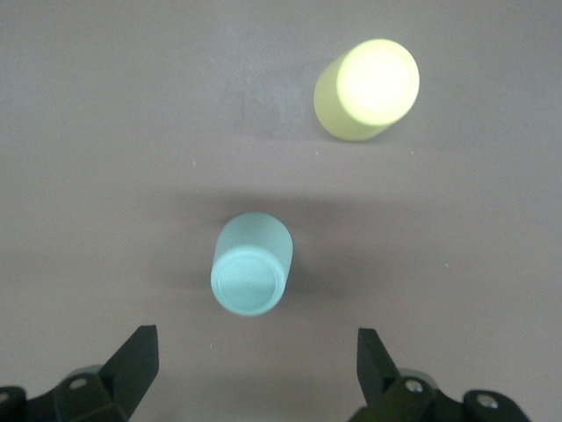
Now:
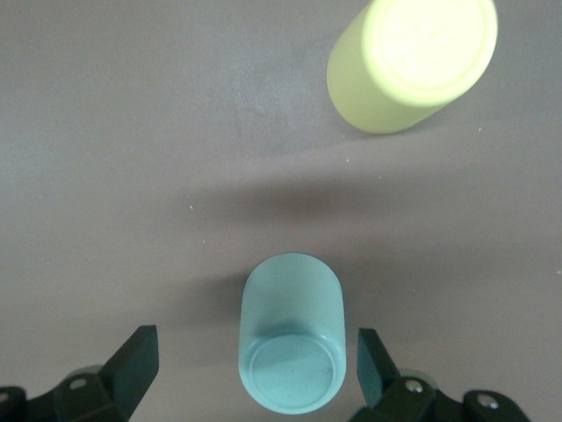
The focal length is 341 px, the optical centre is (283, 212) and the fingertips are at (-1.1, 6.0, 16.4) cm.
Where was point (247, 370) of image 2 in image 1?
[216, 279]
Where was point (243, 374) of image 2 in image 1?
[214, 283]
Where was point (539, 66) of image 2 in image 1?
[456, 117]
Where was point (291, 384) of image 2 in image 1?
[245, 293]
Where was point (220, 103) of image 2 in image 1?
[233, 90]
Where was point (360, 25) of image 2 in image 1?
[339, 65]
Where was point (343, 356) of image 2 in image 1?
[284, 280]
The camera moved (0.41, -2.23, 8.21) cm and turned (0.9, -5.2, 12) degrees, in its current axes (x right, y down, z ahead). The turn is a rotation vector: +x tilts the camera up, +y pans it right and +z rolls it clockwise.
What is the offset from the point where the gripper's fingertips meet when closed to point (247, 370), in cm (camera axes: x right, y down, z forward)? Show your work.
In image 1: (216, 279)
Lens distortion: small
Without the rotation = (216, 279) rotated by (-0.9, 5.2, -12) degrees = (263, 293)
Shift in y = 293 - 370 = -77 px
Pixels from centre = 293 - 212 = 81 px
Depth = (focal length * move down - pixels from centre * move ahead) / shift = (341 * (-2.23) - 81 * 8.21) / (-77) = (-760.43 - 665.01) / (-77) = -1425.44 / (-77) = 18.5 cm
Right of the camera = (x - centre x) * depth / focal length = (247 - 283) * 18.5 / 341 = -2.0 cm
Down from the camera = (y - centre y) * depth / focal length = (370 - 212) * 18.5 / 341 = 8.6 cm
From the fingertips = (right, down, depth) - fingertips = (-2.0, 8.6, 18.5) - (-1.1, 6.0, 16.4) = (-0.9, 2.6, 2.1) cm
Between the fingers? no
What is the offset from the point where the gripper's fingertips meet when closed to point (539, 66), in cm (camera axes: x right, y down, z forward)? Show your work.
In image 1: (456, 117)
Lens distortion: small
Without the rotation = (456, 117) rotated by (-0.9, 5.2, -12) degrees = (471, 80)
Shift in x = 471 - 539 = -68 px
Pixels from centre = 471 - 283 = 188 px
Depth = (focal length * move right - pixels from centre * move ahead) / shift = (341 * 0.41 - 188 * 8.21) / (-68) = (139.81 - 1543.48) / (-68) = -1403.67 / (-68) = 20.6 cm
Right of the camera ~ 15.7 cm
Down from the camera ~ -8.9 cm
From the fingertips = (right, down, depth) - fingertips = (15.7, -8.9, 20.6) - (-1.1, 6.0, 16.4) = (16.8, -14.9, 4.2) cm
Between the fingers? no
